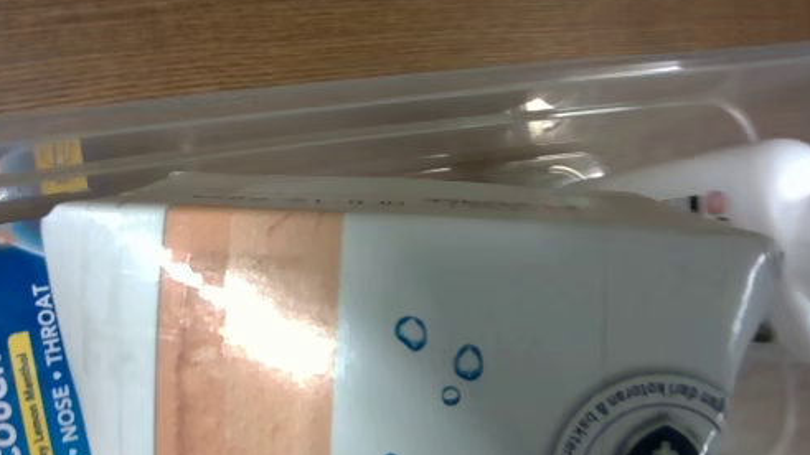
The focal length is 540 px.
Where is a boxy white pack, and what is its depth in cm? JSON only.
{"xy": [395, 360], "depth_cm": 6.1}
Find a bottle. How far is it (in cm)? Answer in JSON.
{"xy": [767, 185], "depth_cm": 13.4}
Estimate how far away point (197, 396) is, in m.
0.062
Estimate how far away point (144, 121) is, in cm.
18.6
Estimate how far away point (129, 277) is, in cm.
6.2
